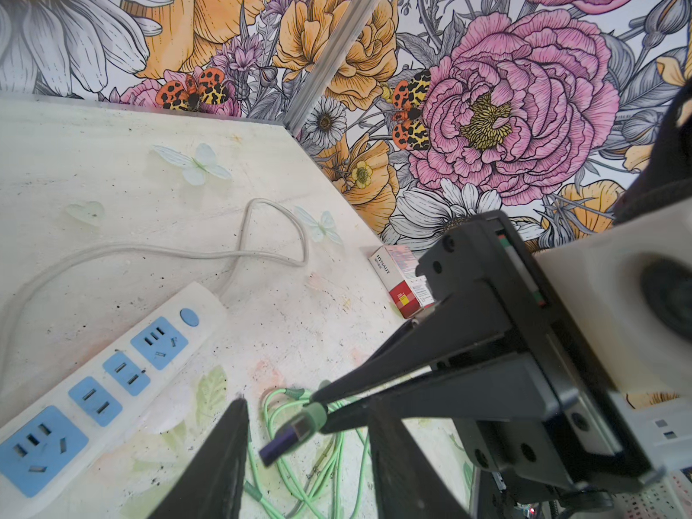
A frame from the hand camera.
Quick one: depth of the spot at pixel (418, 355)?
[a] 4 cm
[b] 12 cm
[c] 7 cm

[b]

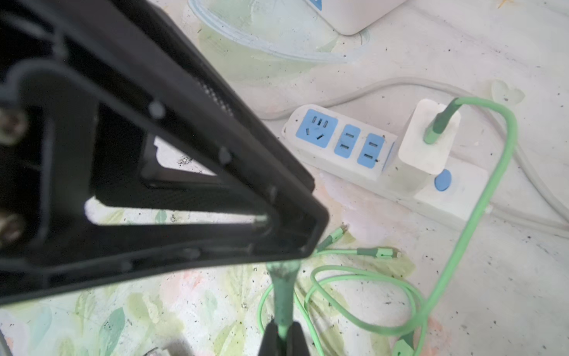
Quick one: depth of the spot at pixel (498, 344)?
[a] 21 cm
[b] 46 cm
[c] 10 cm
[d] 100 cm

[a]

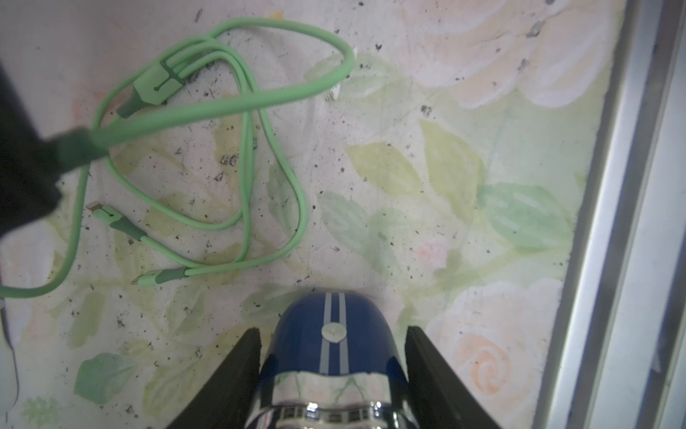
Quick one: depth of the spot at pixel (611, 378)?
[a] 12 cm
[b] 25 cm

[a]

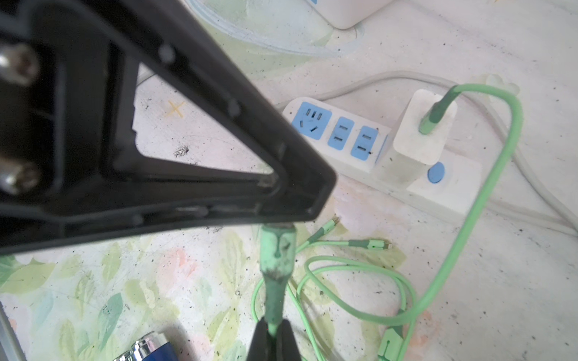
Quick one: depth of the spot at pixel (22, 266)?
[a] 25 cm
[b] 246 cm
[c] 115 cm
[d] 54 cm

[a]

